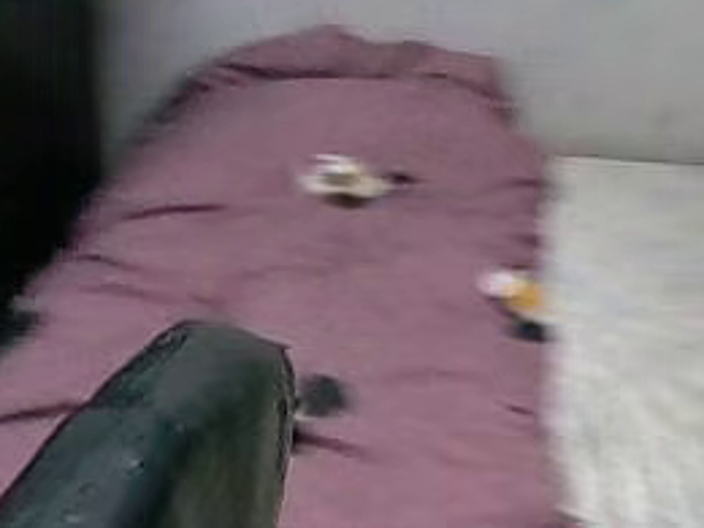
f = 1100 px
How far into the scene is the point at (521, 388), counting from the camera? 89.5 centimeters.
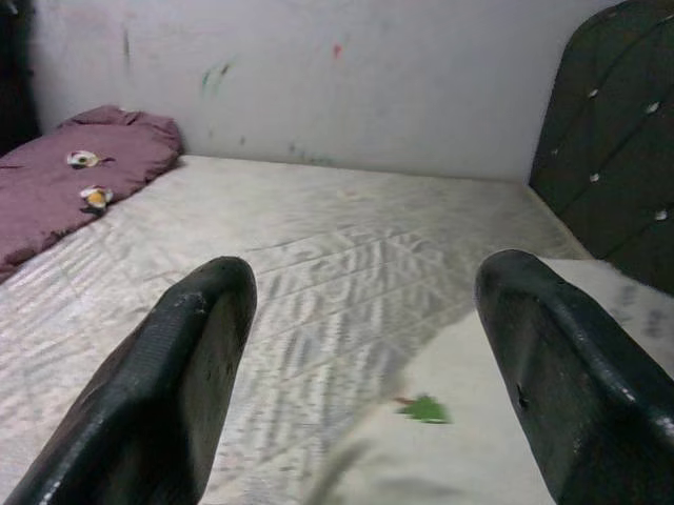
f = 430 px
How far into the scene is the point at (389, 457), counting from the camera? 39.7 centimeters.
